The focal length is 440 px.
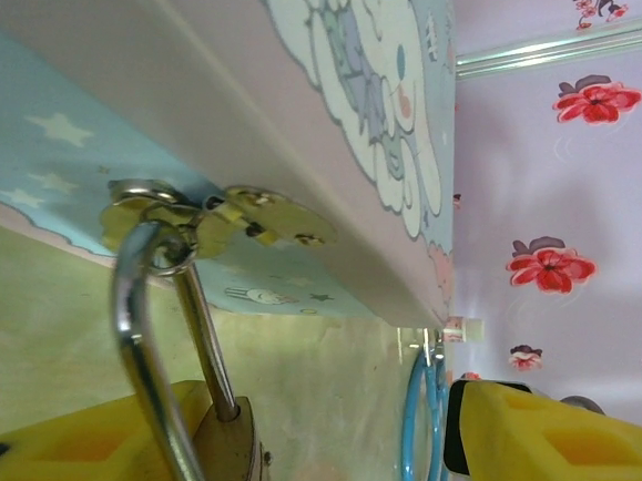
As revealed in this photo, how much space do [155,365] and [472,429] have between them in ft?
0.204

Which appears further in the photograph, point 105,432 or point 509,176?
point 509,176

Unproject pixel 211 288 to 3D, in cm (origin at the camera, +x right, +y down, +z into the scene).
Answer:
(-2.9, 1.3, 11.6)

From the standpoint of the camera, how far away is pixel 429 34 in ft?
0.391

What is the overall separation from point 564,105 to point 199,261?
770 millimetres

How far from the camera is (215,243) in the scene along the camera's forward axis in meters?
0.076

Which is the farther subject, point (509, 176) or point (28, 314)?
point (509, 176)

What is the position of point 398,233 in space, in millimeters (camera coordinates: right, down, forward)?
(15, -1, 82)

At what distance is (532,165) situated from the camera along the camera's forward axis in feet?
2.269

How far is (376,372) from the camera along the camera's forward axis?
29.7 centimetres

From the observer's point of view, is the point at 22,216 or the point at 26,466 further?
the point at 22,216

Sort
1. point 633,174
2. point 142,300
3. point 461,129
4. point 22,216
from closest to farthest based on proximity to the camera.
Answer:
point 142,300 → point 22,216 → point 633,174 → point 461,129

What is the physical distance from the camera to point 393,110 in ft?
0.278

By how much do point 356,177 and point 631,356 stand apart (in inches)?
26.82

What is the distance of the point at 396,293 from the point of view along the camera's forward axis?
0.308ft

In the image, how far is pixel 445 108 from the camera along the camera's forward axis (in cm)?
13.7

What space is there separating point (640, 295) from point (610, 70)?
358 mm

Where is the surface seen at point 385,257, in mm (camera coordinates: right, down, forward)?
(11, 3, 76)

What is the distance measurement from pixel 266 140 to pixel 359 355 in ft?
0.791

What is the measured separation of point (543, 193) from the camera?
67.4 cm

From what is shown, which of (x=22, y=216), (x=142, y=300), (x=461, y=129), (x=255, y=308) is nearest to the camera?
(x=142, y=300)

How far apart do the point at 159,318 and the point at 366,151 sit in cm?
8.6

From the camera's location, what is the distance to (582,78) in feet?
2.268
